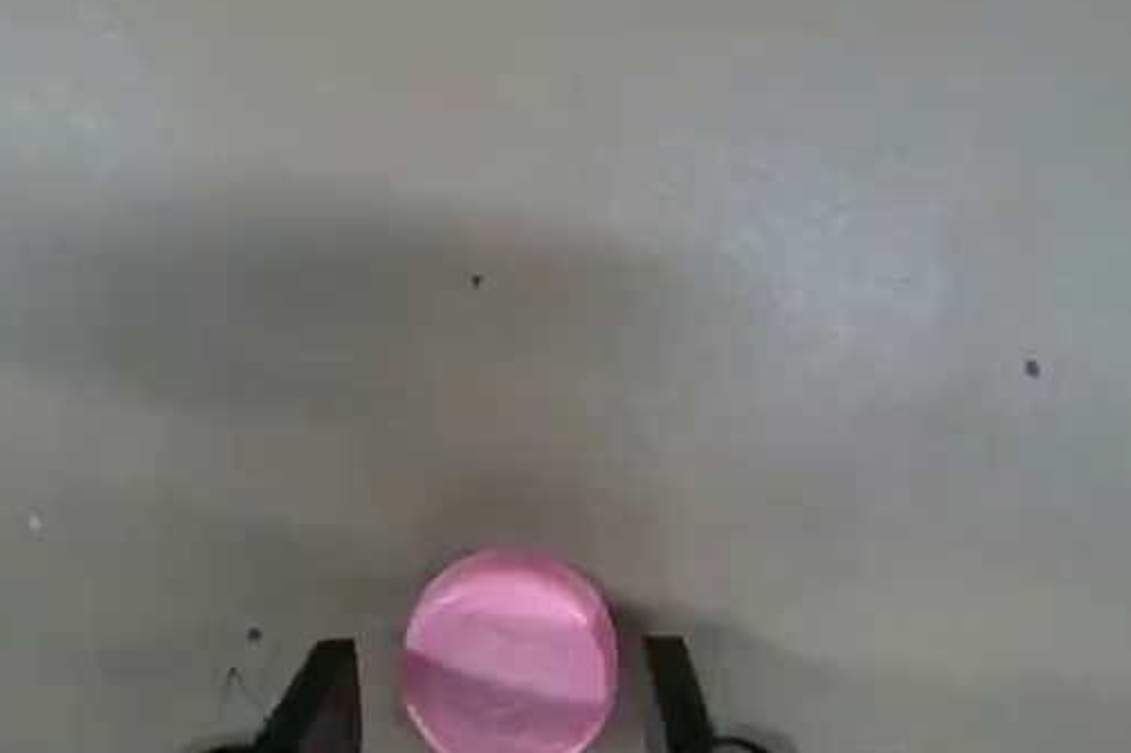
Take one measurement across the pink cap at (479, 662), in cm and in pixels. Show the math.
Actual span ≈ 3.7 cm
Edge pixels: (403, 655), (618, 676)
Apparent span = √((618 − 403)² + (676 − 655)²) = 216 px
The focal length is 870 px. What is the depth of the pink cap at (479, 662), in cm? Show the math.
Distance from the camera = focal length × actual span / apparent span = 870 × 3.7 / 216 = 14.9 cm
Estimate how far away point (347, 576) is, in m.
0.161
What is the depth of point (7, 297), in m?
0.159
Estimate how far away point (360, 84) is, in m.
0.153
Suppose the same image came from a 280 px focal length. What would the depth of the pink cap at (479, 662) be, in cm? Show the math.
Distance from the camera = focal length × actual span / apparent span = 280 × 3.7 / 216 = 4.8 cm
